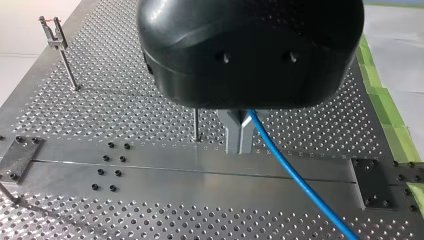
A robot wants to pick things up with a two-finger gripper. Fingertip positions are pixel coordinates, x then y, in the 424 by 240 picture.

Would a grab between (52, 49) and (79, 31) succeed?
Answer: No

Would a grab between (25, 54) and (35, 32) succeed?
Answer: No

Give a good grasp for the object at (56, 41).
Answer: [[37, 41], [64, 24]]

